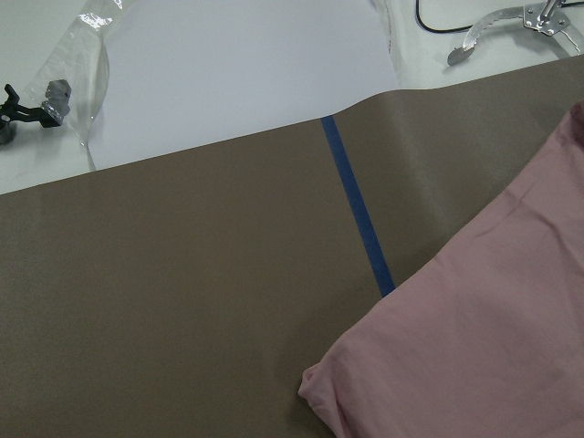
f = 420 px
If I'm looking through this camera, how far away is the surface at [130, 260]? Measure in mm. The z-distance from the camera to the surface at [130, 260] is 300 mm.
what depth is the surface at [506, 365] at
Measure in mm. The distance from the camera to the surface at [506, 365] is 252 mm.
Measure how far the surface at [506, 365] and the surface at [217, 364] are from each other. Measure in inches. The distance from the surface at [506, 365] to the surface at [217, 364] is 6.9 in.
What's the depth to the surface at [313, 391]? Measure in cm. Looking through the camera, the surface at [313, 391] is about 25.4 cm away.
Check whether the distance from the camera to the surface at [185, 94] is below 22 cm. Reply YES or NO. NO
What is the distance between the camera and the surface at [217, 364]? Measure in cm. Relative to the camera, the surface at [217, 364] sits at a depth of 26.5 cm.
